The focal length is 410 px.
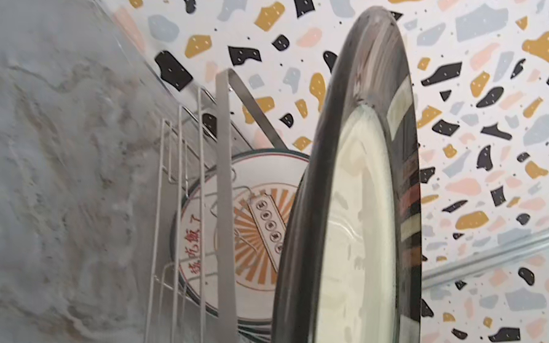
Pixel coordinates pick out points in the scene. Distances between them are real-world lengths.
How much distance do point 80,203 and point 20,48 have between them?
0.119m

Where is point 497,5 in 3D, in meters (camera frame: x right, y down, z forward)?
(0.295, -0.204, 0.529)

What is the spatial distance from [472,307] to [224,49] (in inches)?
27.44

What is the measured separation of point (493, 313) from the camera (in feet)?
2.698

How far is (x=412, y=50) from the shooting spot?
0.565 meters

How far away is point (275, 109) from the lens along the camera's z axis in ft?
2.029

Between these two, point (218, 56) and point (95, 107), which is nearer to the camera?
point (95, 107)

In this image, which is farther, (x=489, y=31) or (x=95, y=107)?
(x=489, y=31)

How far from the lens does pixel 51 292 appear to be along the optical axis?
10.80 inches

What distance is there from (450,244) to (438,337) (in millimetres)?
179

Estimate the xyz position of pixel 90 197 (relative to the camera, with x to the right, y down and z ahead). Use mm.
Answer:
(-146, 19, 334)

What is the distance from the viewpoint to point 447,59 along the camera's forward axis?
57.8cm

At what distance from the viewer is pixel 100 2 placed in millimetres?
443

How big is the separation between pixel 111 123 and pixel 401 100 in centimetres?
28.1

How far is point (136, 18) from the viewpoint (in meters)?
0.509

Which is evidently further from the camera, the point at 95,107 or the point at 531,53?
the point at 531,53

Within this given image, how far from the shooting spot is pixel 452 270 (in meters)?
0.897

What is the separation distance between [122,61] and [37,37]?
11.2 cm

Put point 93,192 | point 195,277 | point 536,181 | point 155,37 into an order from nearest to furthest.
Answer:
point 93,192
point 195,277
point 155,37
point 536,181

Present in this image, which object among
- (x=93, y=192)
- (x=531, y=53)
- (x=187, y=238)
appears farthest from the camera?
(x=531, y=53)

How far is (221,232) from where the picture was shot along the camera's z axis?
29.3 centimetres

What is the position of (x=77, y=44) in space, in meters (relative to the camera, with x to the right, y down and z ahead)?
(-0.180, -0.109, 0.382)

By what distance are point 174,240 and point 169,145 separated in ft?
0.375
